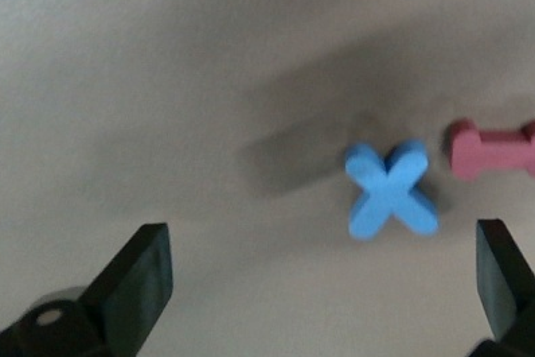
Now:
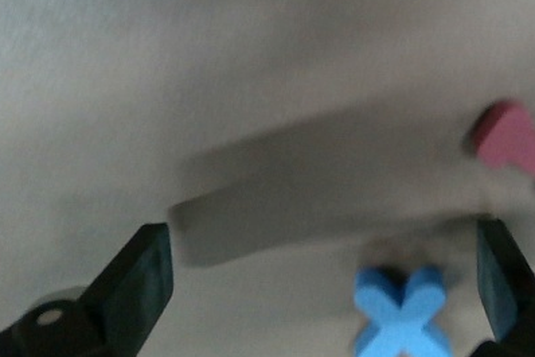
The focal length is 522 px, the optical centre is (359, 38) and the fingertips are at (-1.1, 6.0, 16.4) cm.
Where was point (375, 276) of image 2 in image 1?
[363, 149]
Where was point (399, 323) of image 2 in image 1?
[388, 188]
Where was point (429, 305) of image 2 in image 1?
[413, 170]
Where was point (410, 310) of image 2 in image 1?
[397, 176]
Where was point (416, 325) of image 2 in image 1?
[402, 189]
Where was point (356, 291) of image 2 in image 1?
[347, 162]
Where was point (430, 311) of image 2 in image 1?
[415, 176]
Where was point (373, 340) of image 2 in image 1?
[365, 204]
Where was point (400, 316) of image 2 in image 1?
[388, 182]
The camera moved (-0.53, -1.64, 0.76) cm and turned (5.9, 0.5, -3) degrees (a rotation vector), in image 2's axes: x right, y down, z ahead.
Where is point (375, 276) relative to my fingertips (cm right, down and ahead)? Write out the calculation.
Match in image 1: (363, 149)
Lens distortion: small
With the camera's turn undone = (363, 149) rotated by (-5.9, -0.5, 3) degrees = (351, 207)
Shift in y = 207 - 276 = -69 px
Pixels from centre = 207 - 38 = 169 px
Depth = (focal length * move down - pixels from centre * move ahead) / shift = (522 * (-1.64) - 169 * 0.76) / (-69) = (-856.08 - 128.44) / (-69) = -984.52 / (-69) = 14.3 cm
Right of the camera = (x - centre x) * depth / focal length = (375 - 359) * 14.3 / 522 = 0.4 cm
Down from the camera = (y - centre y) * depth / focal length = (276 - 38) * 14.3 / 522 = 6.5 cm
From the fingertips = (right, down, depth) - fingertips = (0.4, 6.5, 14.3) - (-1.1, 6.0, 16.4) = (1.5, 0.5, -2.1) cm
Between the fingers? yes
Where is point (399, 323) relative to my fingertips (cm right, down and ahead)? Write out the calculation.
Match in image 1: (388, 188)
Lens distortion: small
With the camera's turn undone = (388, 188) rotated by (-5.9, -0.5, 3) degrees = (375, 249)
Shift in y = 249 - 323 = -74 px
Pixels from centre = 249 - 38 = 211 px
Depth = (focal length * move down - pixels from centre * move ahead) / shift = (522 * (-1.64) - 211 * 0.76) / (-74) = (-856.08 - 160.36) / (-74) = -1016.44 / (-74) = 13.7 cm
Right of the camera = (x - centre x) * depth / focal length = (399 - 359) * 13.7 / 522 = 1.0 cm
Down from the camera = (y - centre y) * depth / focal length = (323 - 38) * 13.7 / 522 = 7.5 cm
From the fingertips = (right, down, depth) - fingertips = (1.0, 7.5, 13.7) - (-1.1, 6.0, 16.4) = (2.1, 1.5, -2.7) cm
Between the fingers? maybe
